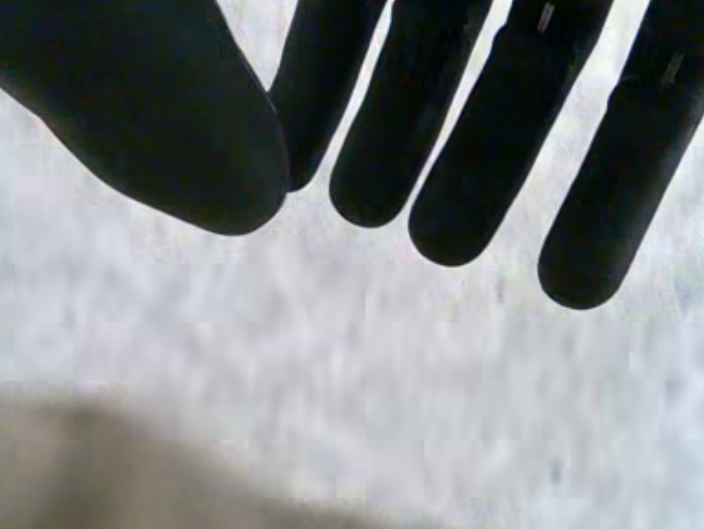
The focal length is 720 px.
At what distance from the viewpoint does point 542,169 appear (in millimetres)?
560

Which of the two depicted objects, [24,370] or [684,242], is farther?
[684,242]

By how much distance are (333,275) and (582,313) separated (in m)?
0.189

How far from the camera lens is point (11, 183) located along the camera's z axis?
1.606ft

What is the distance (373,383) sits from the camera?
498 millimetres

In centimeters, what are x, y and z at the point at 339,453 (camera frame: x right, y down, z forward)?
(-0.9, 12.7, 48.3)

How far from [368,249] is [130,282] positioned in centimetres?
16.6

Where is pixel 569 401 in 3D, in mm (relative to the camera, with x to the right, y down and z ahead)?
(158, 100, 518)

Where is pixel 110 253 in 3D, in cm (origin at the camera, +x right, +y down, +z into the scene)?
(-16.3, -0.7, 48.9)

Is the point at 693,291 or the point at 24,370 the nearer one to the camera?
the point at 24,370

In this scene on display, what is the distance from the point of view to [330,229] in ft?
1.702

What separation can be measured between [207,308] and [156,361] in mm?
49

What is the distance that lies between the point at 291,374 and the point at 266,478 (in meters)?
0.071

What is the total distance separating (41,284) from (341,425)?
22.0 cm

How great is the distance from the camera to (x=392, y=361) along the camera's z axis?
1.653 feet

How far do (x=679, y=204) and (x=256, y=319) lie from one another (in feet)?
1.135

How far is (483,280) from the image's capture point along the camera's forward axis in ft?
1.736

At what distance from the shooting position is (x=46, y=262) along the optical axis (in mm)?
481

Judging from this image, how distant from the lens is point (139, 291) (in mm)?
486

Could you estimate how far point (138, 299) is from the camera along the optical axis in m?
0.485
